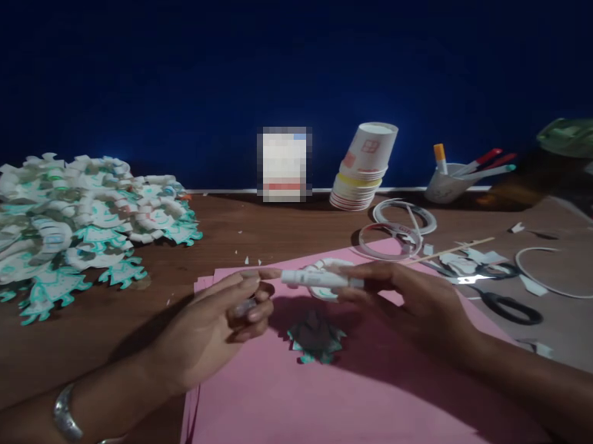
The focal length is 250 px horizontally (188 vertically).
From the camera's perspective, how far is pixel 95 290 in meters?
0.286

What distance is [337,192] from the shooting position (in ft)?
1.413

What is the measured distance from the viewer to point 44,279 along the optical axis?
0.269 metres

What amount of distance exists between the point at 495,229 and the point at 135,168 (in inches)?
69.24

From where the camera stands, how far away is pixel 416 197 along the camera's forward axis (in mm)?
509

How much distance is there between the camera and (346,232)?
15.89 inches

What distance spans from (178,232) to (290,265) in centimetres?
18.4

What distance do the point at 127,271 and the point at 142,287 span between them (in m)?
0.040

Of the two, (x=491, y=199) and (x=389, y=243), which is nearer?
(x=389, y=243)

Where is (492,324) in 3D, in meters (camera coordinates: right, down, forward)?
(0.216, 0.152, 0.302)

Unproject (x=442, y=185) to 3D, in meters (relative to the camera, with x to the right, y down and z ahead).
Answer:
(0.246, -0.083, 0.445)

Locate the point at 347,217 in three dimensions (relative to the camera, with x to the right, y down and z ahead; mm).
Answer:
(87, -12, 436)

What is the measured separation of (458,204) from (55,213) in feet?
2.142

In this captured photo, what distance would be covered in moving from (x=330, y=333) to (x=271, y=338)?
0.063m

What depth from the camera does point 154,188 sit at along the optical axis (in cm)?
38.0

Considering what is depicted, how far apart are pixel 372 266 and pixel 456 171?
0.342m

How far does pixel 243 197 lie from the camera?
1.515 feet

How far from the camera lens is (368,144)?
0.339m

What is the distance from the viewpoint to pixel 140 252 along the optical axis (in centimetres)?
33.7
